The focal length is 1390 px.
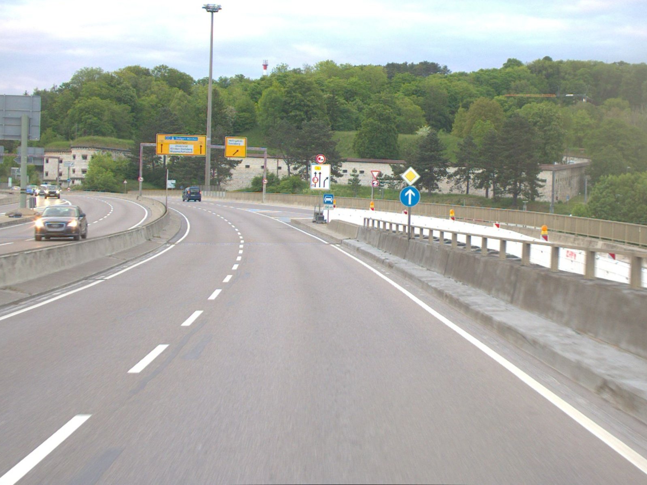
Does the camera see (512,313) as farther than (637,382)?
Yes

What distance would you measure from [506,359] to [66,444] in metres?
6.71

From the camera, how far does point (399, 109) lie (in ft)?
131

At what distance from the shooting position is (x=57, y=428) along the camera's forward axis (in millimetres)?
9976

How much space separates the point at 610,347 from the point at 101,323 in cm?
784

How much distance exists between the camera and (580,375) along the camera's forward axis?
1338cm

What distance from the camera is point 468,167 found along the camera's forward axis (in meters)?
39.8

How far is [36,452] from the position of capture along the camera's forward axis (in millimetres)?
9011

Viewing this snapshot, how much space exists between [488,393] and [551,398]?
0.59 metres

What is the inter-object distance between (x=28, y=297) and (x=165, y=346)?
8685 millimetres

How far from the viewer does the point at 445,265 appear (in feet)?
109

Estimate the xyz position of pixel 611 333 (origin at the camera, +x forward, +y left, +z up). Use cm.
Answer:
(1512, -315, -99)

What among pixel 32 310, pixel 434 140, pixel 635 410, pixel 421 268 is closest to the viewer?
pixel 635 410

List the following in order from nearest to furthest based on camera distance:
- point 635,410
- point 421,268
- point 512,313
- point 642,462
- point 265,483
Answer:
point 265,483 < point 642,462 < point 635,410 < point 512,313 < point 421,268

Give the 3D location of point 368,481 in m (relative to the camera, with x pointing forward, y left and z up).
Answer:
(8.05, -0.26, -1.38)

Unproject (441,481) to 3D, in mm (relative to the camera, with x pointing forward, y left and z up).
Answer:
(8005, -682, -1374)

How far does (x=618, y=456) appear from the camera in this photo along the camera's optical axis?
8889 mm

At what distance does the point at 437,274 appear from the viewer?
30.3 metres

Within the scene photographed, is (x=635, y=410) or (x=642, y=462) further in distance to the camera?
(x=635, y=410)

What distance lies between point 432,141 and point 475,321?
801 inches

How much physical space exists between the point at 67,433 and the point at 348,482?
8.74 feet

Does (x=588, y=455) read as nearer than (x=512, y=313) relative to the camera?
Yes

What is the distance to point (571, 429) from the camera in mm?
9948
